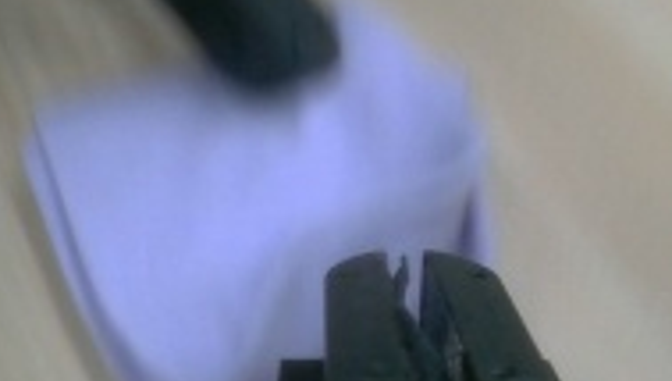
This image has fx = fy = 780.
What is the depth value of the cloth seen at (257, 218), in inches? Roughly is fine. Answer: Measured from the camera, the cloth seen at (257, 218) is 6 in away.
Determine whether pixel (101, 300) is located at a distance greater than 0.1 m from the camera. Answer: yes
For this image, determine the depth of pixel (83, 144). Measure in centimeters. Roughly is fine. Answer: Looking through the camera, pixel (83, 144) is about 18 cm away.
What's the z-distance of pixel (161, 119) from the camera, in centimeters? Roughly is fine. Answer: The range from the camera to pixel (161, 119) is 18 cm.
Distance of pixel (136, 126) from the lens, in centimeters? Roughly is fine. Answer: The range from the camera to pixel (136, 126) is 18 cm.
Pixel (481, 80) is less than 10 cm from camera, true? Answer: no
